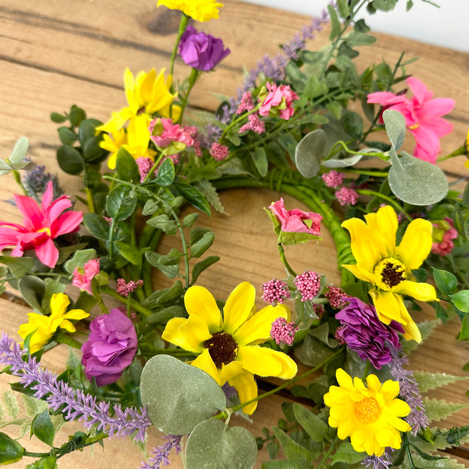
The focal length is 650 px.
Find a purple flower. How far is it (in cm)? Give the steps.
Location: (109, 347)
Edge pixels: (97, 385), (120, 311)
Span in pixels = sqrt((120 - 97)**2 + (385 - 311)**2) = 77 px
Real span ~ 4.1 cm
Depth = focal length * real span / span in pixels = 650 * 4.1 / 77 = 34.6 cm
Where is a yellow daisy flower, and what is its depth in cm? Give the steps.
Location: (391, 263)
Edge pixels: (378, 209), (417, 341)
Span in pixels = sqrt((417 - 378)**2 + (341 - 209)**2) = 138 px
Real span ~ 7.6 cm
Depth = focal length * real span / span in pixels = 650 * 7.6 / 138 = 35.8 cm
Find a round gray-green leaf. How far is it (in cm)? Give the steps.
Location: (179, 394)
Edge pixels: (142, 374), (212, 414)
Span in pixels = sqrt((212 - 142)**2 + (414 - 374)**2) = 81 px
Real span ~ 3.9 cm
Depth = focal length * real span / span in pixels = 650 * 3.9 / 81 = 31.3 cm
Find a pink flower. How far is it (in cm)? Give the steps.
Location: (420, 117)
Edge pixels: (389, 91), (440, 151)
Span in pixels = sqrt((440 - 389)**2 + (151 - 91)**2) = 79 px
Real span ~ 5.0 cm
Depth = focal length * real span / span in pixels = 650 * 5.0 / 79 = 41.1 cm
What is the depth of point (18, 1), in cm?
53.3
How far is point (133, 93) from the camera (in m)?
0.401
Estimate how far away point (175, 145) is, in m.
0.367
